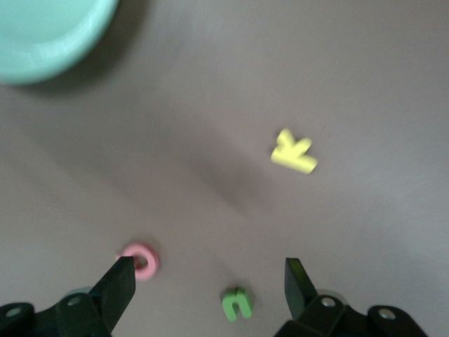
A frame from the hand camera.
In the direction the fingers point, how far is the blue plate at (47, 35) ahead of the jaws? The blue plate at (47, 35) is 7 centimetres ahead.
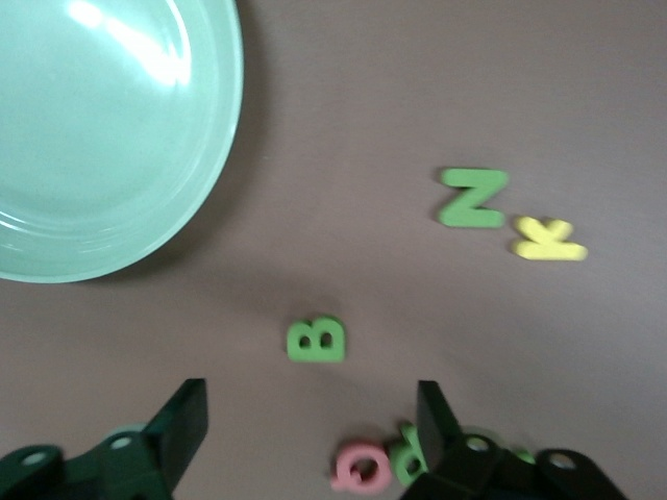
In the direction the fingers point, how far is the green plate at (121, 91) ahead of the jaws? The green plate at (121, 91) is 5 centimetres ahead.
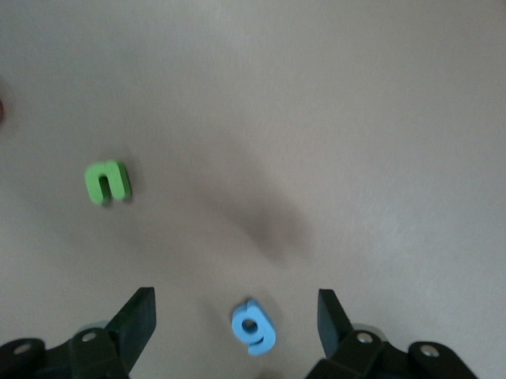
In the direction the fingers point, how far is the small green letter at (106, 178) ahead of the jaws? The small green letter at (106, 178) is 3 centimetres ahead.
